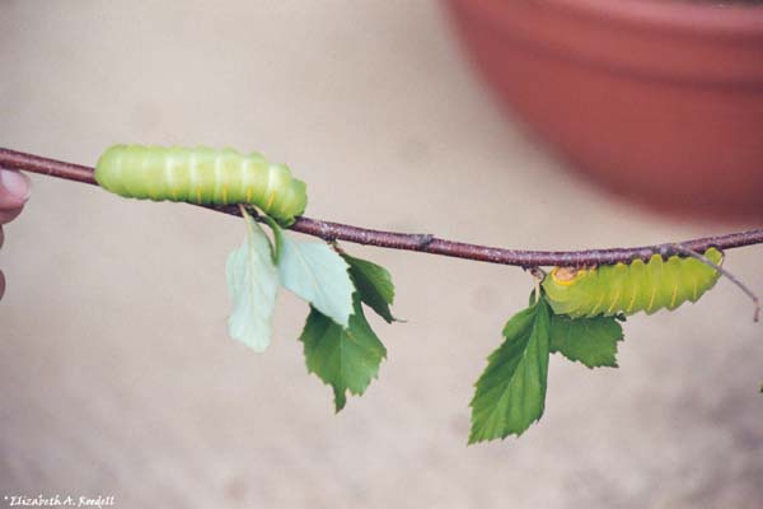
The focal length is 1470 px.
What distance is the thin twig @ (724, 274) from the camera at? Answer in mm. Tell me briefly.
The thin twig @ (724, 274) appears at a camera distance of 456 mm.
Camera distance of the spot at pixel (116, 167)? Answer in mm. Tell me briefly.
The range from the camera to the spot at pixel (116, 167) is 450 mm.
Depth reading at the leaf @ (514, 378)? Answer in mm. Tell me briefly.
The range from the camera to the leaf @ (514, 378) is 491 mm.
